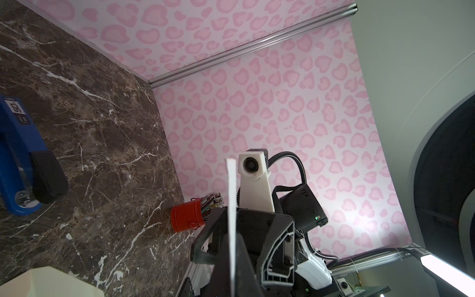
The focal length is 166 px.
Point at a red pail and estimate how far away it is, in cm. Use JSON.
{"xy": [187, 215], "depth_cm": 58.5}
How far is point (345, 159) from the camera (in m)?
0.773
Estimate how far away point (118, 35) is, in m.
0.485
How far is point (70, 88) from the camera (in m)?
0.354
